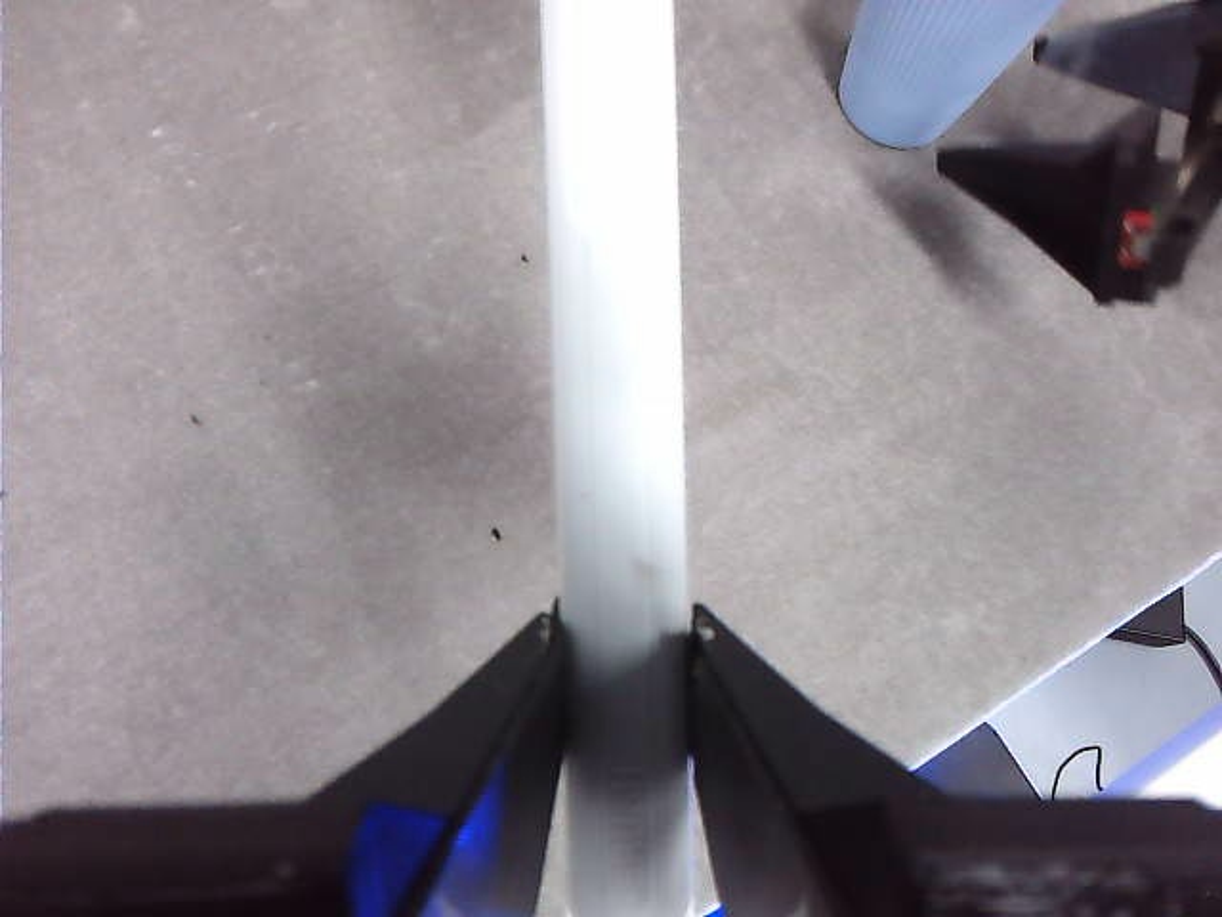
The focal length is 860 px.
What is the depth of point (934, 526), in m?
0.355
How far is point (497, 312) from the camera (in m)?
0.366
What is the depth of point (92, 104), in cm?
37.8
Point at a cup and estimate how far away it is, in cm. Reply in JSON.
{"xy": [934, 67], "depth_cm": 35.0}
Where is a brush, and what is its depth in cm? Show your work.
Location: (615, 325)
Opposite edges: (555, 460), (685, 456)
Apparent span = sqrt((685 - 555)^2 + (460 - 456)^2) = 130 px
Physical span: about 1.8 cm
Depth = focal length * physical span / apparent span = 860 * 1.8 / 130 = 11.9 cm
